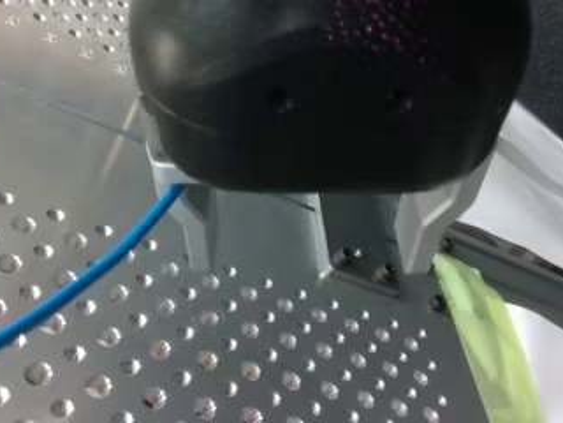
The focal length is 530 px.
farther of point (474, 286) and point (328, 316): point (474, 286)
point (116, 108) z-depth (millimetres): 286
sensor-to-point (451, 358) distance (millimetres): 298
point (551, 300) camera range (millimetres): 434
